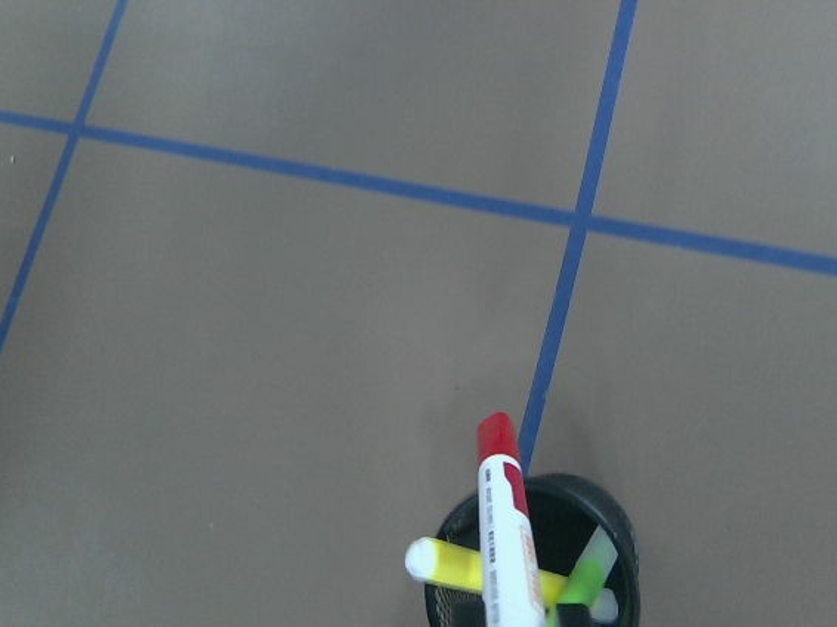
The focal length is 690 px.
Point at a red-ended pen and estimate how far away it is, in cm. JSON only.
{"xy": [507, 549], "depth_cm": 19.5}
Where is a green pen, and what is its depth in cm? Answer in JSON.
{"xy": [596, 561], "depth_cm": 32.7}
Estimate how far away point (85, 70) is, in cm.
54.4
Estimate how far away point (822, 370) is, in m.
0.359
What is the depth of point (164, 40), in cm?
52.8
